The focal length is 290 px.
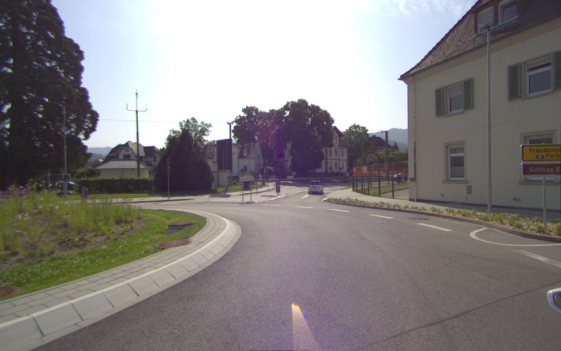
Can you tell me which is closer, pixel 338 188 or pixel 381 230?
pixel 381 230

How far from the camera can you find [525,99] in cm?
1430

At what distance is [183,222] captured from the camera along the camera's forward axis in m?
8.45

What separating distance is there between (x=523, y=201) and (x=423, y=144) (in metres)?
6.63

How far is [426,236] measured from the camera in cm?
746

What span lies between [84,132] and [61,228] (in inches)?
1418

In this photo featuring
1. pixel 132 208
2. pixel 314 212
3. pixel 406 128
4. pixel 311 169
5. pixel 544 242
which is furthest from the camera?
pixel 311 169

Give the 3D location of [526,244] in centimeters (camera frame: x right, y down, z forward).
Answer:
(561, 148, 663)

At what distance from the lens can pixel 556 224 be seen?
8014 mm

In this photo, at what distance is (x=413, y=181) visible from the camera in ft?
67.0

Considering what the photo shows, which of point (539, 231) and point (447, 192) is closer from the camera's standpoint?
point (539, 231)

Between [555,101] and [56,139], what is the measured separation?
44.0 m

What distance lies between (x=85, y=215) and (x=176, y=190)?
84.3 feet

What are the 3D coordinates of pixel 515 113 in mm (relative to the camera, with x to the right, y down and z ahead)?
(11894, -3137, 14669)

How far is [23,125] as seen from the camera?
102 feet

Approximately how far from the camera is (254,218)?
1039cm

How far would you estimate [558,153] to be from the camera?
8.46 m

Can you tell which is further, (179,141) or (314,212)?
(179,141)

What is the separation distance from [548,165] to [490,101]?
8545mm

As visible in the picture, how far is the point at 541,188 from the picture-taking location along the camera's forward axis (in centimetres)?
1381

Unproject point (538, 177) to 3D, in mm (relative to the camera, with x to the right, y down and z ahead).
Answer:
(12397, -2, 13933)

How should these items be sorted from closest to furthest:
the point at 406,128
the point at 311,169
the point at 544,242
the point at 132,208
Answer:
the point at 544,242 < the point at 132,208 < the point at 406,128 < the point at 311,169

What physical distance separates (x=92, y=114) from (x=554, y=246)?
1631 inches
